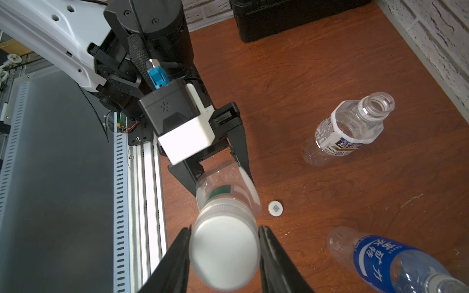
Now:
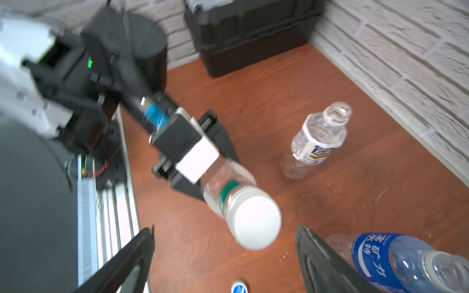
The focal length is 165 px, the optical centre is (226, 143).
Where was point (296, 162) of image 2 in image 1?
[317, 149]
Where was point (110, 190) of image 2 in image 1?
[139, 145]
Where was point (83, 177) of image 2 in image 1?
[118, 129]
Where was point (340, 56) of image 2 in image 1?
[412, 23]
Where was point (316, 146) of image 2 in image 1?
[342, 139]
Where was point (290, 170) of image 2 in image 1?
[310, 155]
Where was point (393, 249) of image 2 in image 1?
[400, 259]
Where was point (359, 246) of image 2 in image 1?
[363, 247]
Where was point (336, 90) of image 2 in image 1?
[392, 69]
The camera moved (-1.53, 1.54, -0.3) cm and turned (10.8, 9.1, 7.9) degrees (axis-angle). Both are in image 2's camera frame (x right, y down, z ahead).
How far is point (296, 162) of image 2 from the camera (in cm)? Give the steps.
In image 1: (317, 149)
Lens distortion: small
With the camera's turn undone = (317, 149) rotated by (-10.8, -9.1, -7.9) degrees = (289, 169)
Shift in x = 289 − 296 = -7 px, too small to triangulate
Estimated depth ≈ 32.6 cm
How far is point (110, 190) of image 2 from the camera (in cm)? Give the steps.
In image 1: (139, 145)
Lens distortion: small
With the camera's turn undone = (139, 145) rotated by (-10.8, -9.1, -7.9) degrees = (102, 194)
Shift in x = 102 − 110 = -8 px, too small to triangulate
Estimated depth ≈ 40.0 cm
